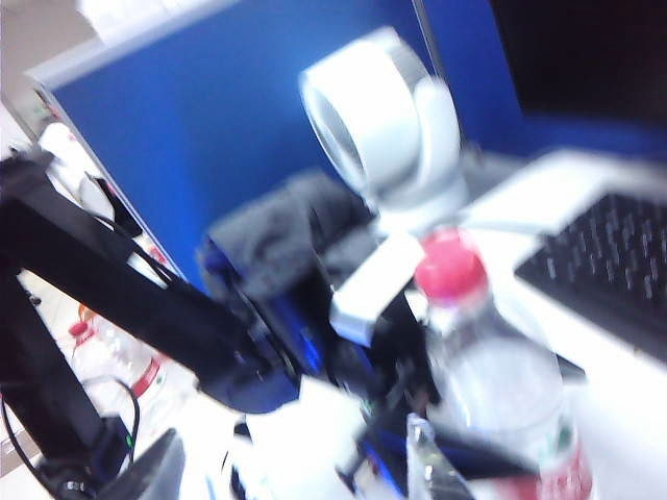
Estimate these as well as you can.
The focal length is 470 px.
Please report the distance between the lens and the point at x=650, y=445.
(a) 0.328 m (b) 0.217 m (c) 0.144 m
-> (a)
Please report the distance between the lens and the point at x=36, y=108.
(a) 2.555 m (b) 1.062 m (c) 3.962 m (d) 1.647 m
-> (c)
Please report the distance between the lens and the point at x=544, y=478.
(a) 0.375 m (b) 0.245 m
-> (b)
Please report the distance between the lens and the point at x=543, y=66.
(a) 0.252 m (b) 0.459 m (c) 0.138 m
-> (b)
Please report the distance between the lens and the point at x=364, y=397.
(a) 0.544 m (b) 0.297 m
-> (b)
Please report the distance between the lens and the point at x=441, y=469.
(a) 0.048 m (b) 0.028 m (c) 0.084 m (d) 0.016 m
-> (c)
